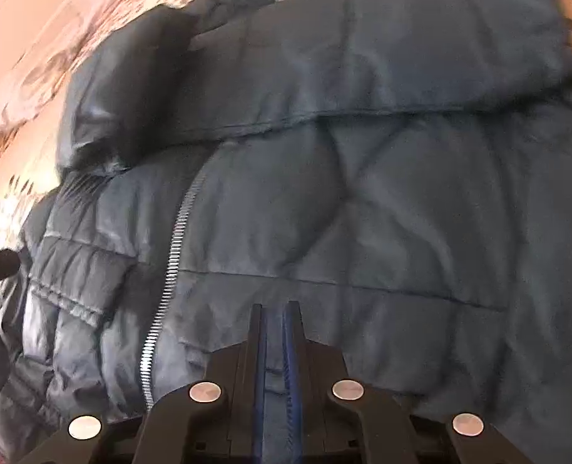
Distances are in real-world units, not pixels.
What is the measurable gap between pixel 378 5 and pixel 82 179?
316 millimetres

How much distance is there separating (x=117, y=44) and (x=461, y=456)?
1.194ft

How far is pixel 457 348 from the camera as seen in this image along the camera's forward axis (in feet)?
0.49

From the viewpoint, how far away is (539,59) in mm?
169

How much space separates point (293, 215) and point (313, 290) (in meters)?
0.04

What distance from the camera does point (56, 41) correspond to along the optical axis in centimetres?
75.1

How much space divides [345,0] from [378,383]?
0.27m

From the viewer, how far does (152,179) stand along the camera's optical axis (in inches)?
11.11

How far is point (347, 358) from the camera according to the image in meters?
0.17

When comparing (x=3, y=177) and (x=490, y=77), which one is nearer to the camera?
(x=490, y=77)

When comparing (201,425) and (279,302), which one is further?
(279,302)

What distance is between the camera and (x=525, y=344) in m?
0.14

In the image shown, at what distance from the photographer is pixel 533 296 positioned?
141mm

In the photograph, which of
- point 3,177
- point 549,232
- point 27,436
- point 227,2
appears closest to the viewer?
point 549,232

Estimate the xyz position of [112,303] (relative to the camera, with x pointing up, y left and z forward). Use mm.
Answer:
(-51, 121, 249)

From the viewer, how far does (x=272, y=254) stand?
21.0cm

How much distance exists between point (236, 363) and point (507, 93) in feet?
0.63

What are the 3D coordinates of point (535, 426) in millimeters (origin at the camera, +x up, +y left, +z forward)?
(-79, -102, 118)

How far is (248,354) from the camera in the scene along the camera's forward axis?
0.10 m

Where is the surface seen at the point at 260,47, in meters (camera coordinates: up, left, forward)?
(0.149, 0.020, 0.288)

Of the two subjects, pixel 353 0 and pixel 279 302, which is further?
pixel 353 0

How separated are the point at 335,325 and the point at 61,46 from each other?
933mm

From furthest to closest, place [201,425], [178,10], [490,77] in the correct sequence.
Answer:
[178,10], [490,77], [201,425]
